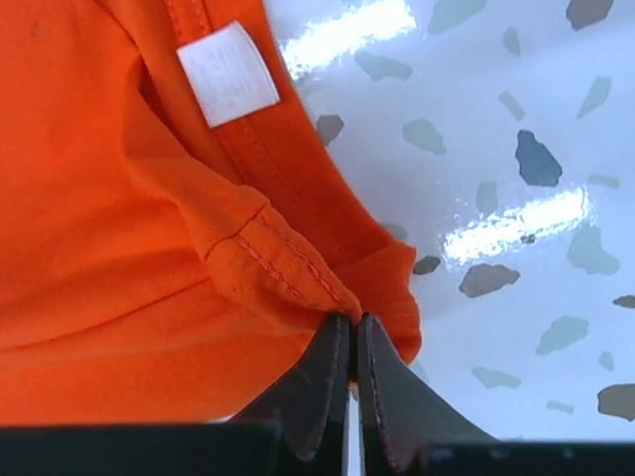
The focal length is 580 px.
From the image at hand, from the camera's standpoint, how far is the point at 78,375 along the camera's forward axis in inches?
8.46

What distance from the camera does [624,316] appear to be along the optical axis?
19.8 cm

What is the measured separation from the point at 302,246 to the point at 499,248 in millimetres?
73

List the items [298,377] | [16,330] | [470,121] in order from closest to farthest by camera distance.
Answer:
[298,377], [470,121], [16,330]

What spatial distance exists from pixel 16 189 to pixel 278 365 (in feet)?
0.351

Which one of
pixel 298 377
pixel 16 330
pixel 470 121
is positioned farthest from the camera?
pixel 16 330

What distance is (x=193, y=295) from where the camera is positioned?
0.197 meters

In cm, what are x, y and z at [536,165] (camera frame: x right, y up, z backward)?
(7.3, 2.4, -18.8)

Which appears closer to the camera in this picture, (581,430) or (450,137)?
(450,137)

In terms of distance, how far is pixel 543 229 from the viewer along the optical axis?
19.4 cm

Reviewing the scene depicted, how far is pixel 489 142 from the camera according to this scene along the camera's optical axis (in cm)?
18.8

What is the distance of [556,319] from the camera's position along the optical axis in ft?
0.661

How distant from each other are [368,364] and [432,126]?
0.105 meters

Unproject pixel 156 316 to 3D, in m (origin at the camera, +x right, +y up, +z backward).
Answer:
(-0.055, -0.027, -0.200)

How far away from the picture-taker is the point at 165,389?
21.0cm

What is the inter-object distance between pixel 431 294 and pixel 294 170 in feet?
0.216

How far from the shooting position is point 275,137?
18.9 cm

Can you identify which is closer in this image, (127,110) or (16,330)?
(127,110)

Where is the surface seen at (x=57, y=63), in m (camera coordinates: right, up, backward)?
(-0.083, 0.056, -0.191)

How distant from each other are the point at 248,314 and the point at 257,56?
0.271ft

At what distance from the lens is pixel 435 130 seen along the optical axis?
189mm

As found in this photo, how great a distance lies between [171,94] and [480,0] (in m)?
0.101

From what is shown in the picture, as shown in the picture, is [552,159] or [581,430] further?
[581,430]
